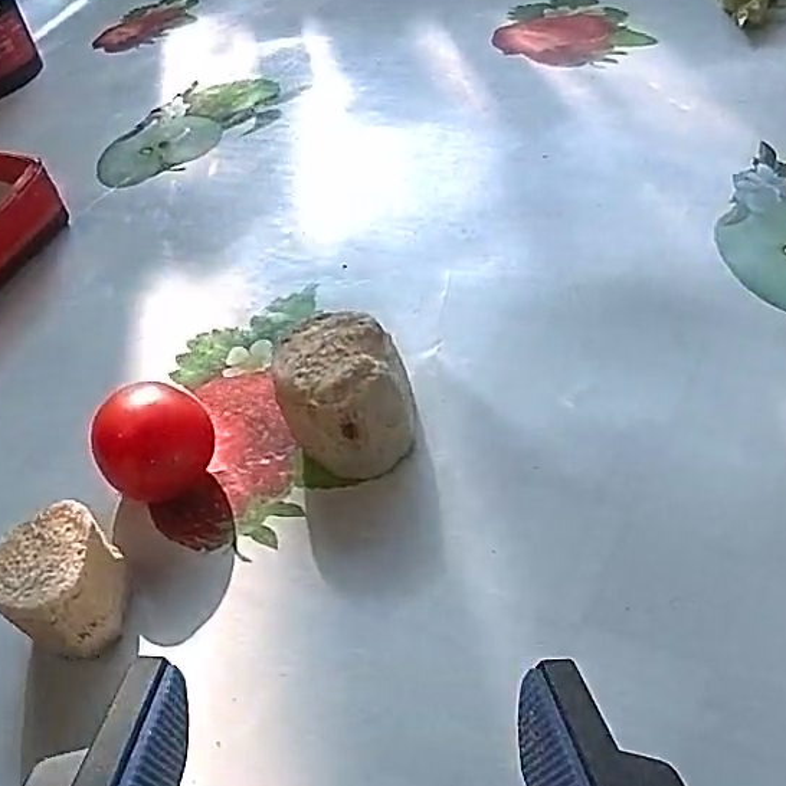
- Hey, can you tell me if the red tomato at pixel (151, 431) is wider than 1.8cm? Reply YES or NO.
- YES
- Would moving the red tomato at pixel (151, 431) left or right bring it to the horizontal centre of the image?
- right
